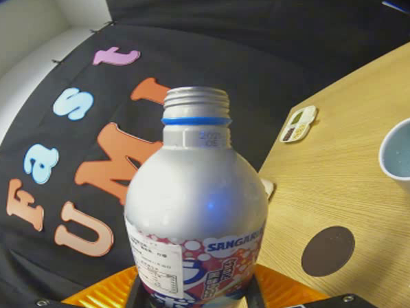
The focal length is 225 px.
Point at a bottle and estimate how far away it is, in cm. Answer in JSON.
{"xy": [194, 205], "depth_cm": 7.8}
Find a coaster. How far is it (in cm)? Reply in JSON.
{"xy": [327, 251], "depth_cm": 21.1}
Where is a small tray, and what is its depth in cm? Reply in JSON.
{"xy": [299, 124], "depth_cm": 47.5}
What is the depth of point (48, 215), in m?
0.801
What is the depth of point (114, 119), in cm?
74.8
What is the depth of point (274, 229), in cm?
37.9
